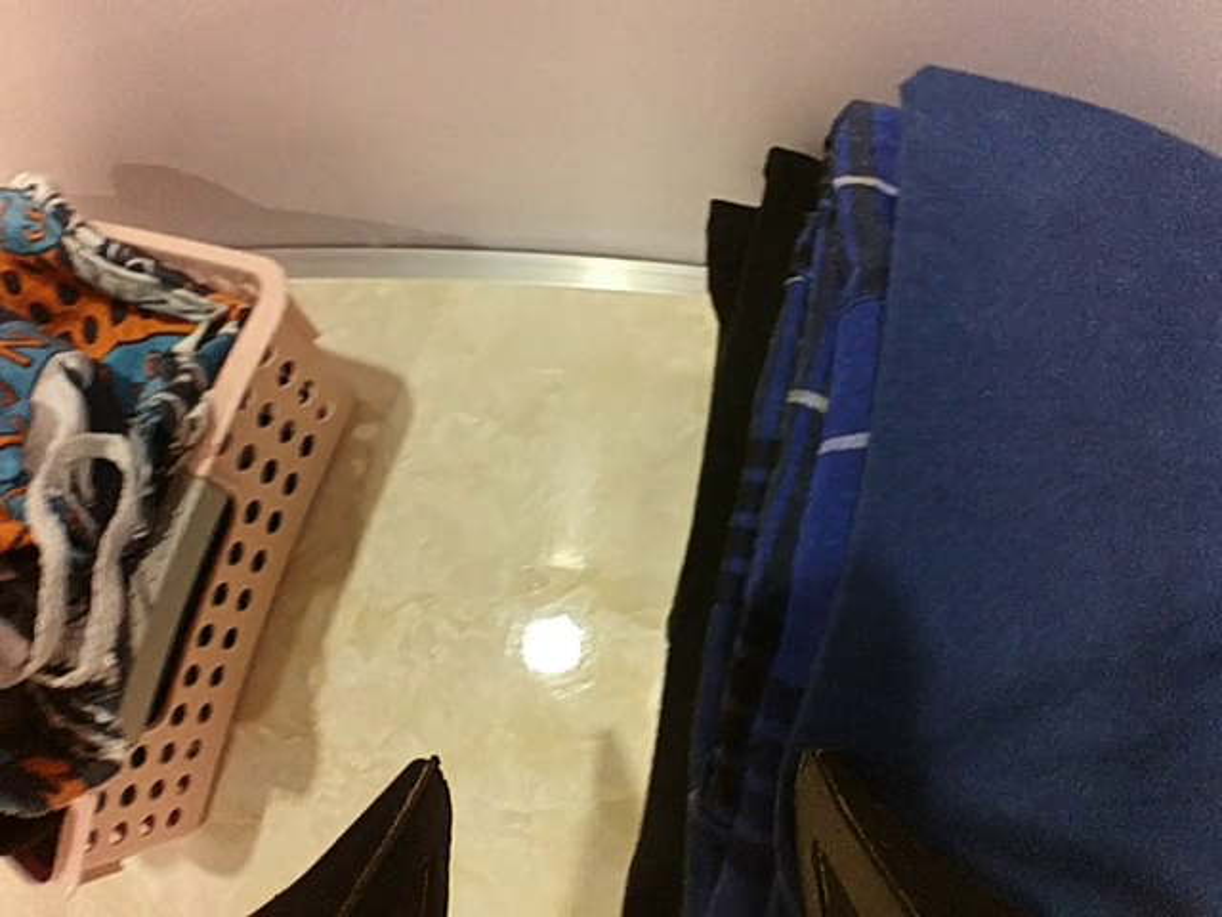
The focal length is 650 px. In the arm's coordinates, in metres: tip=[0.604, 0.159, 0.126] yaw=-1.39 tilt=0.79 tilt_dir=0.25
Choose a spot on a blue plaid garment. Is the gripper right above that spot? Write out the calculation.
Blue plaid garment: pixel (863, 144)
Where the gripper would land: (645, 737)
Gap right in the image ≈ 0.060 m
Gap up in the image ≈ 0.129 m
Image right, in the arm's axes = (cos(yaw), sin(yaw)) = (cos(-1.39), sin(-1.39)) = (0.180, -0.984)
Image up, in the arm's axes = (-sin(yaw), cos(yaw)) = (0.984, 0.180)
Move = gap right × image right + gap up × image up = 0.060 × (0.180, -0.984) + 0.129 × (0.984, 0.180) = (0.138, -0.036) m
Goal = tip + move = (0.604, 0.159) + (0.138, -0.036) = (0.742, 0.123) m
Length of the move = √(0.138² + (-0.036)²) = 0.143 m
Lined up (within 0.02 m)? 0.143 ≥ 0.02, so no
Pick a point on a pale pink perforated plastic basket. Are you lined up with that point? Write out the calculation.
Pale pink perforated plastic basket: pixel (281, 400)
Where the gripper would land: (645, 737)
Gap right in the image ≈ -0.106 m
Gap up in the image ≈ 0.100 m
Image right, in the arm's axes = (cos(yaw), sin(yaw)) = (cos(-1.39), sin(-1.39)) = (0.180, -0.984)
Image up, in the arm's axes = (-sin(yaw), cos(yaw)) = (0.984, 0.180)
Move = gap right × image right + gap up × image up = -0.106 × (0.180, -0.984) + 0.100 × (0.984, 0.180) = (0.079, 0.122) m
Goal = tip + move = (0.604, 0.159) + (0.079, 0.122) = (0.683, 0.281) m
Length of the move = √(0.079² + 0.122²) = 0.145 m
Lined up (within 0.02 m)? 0.145 ≥ 0.02, so no
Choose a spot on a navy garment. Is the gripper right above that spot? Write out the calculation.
Navy garment: pixel (1016, 352)
Where the gripper would land: (645, 737)
Gap right in the image ≈ 0.073 m
Gap up in the image ≈ 0.068 m
Image right, in the arm's axes = (cos(yaw), sin(yaw)) = (cos(-1.39), sin(-1.39)) = (0.180, -0.984)
Image up, in the arm's axes = (-sin(yaw), cos(yaw)) = (0.984, 0.180)
Move = gap right × image right + gap up × image up = 0.073 × (0.180, -0.984) + 0.068 × (0.984, 0.180) = (0.080, -0.060) m
Goal = tip + move = (0.604, 0.159) + (0.080, -0.060) = (0.684, 0.099) m
Length of the move = √(0.080² + (-0.060)²) = 0.100 m
Lined up (within 0.02 m)? 0.100 ≥ 0.02, so no
